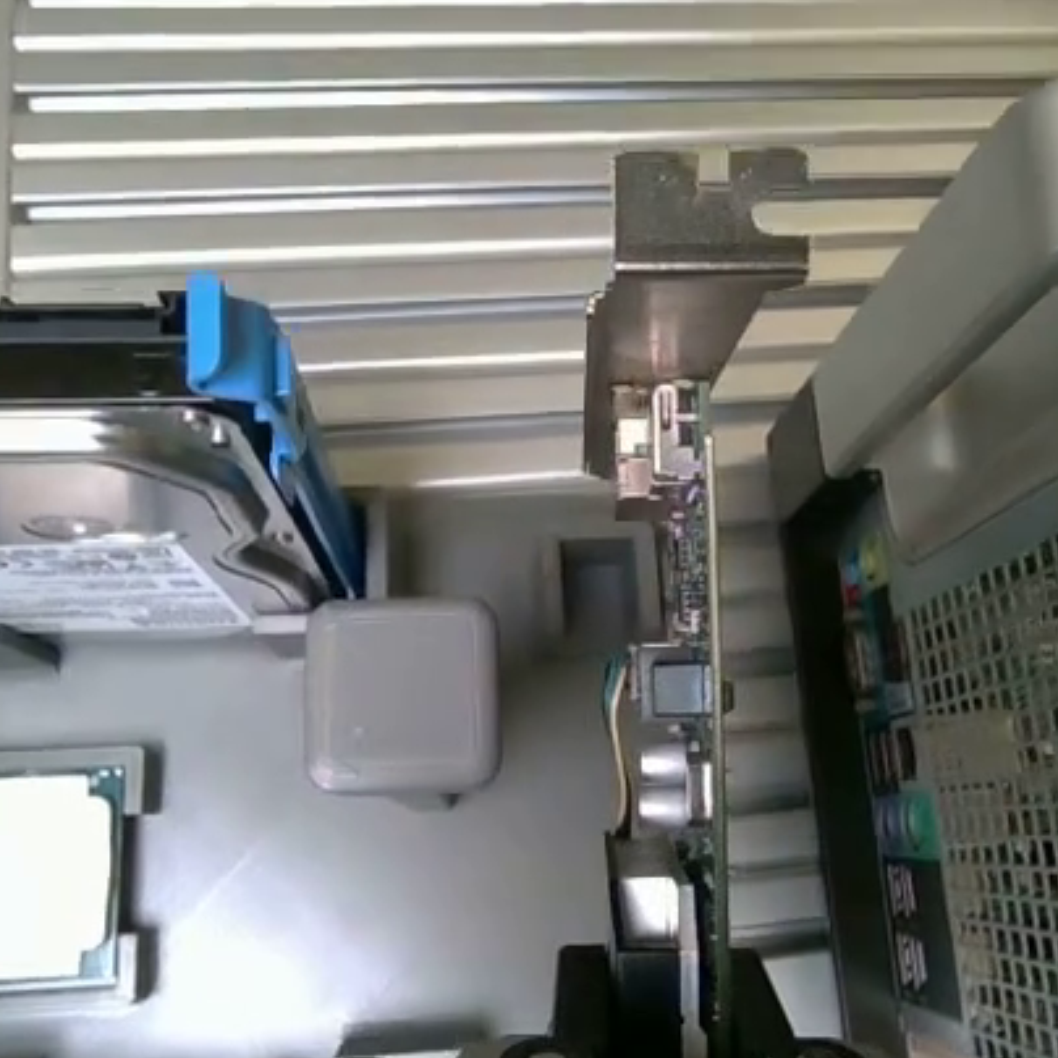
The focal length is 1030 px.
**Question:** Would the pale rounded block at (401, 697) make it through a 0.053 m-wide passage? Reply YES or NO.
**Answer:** YES

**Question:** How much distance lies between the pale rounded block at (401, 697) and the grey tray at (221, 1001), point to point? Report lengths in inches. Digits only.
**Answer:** 6.3

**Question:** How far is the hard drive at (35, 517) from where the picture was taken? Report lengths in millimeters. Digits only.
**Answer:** 173

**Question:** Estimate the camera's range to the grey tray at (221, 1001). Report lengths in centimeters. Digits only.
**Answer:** 26.4

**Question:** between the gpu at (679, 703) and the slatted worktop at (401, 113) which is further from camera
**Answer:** slatted worktop

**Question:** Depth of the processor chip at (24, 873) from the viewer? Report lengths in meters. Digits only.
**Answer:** 0.254

